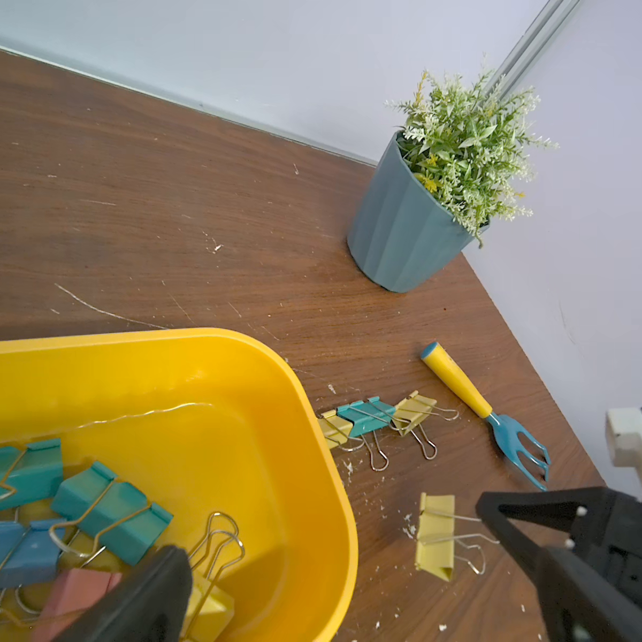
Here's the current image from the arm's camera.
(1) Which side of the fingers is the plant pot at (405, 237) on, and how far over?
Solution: The TCP must translate sideways to align with the plant pot at (405, 237), by 5.0 centimetres right.
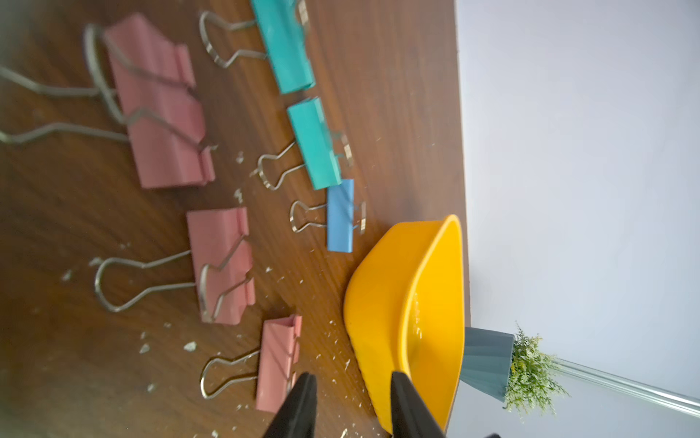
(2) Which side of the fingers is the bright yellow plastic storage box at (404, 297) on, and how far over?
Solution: The TCP must translate sideways to align with the bright yellow plastic storage box at (404, 297), by 3.8 centimetres right.
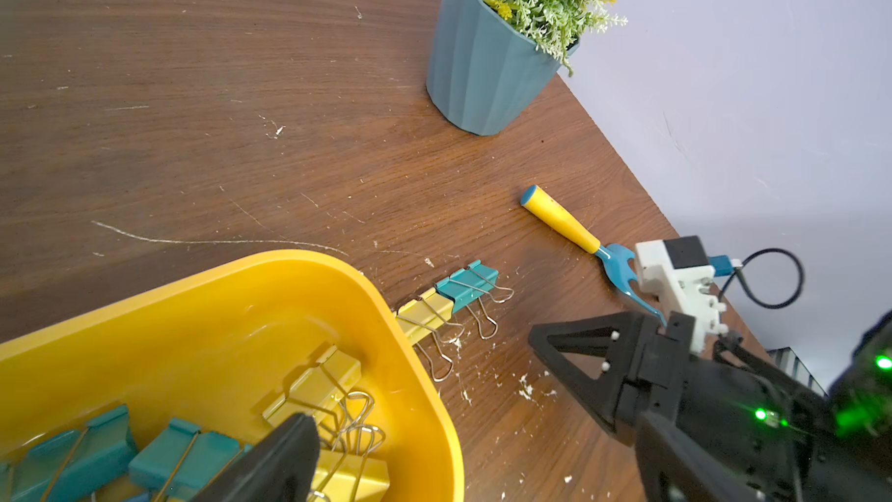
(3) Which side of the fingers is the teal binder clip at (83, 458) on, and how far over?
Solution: The TCP must translate sideways to align with the teal binder clip at (83, 458), by 17.4 centimetres left.
